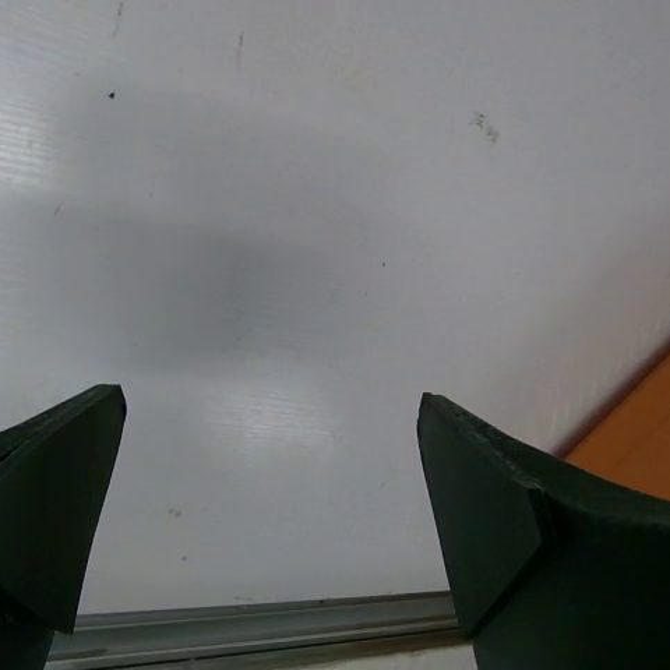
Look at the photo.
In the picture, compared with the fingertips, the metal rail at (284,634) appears lower.
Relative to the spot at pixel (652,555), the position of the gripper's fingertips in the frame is higher.
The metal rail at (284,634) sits 38.7 cm from the gripper's fingertips.
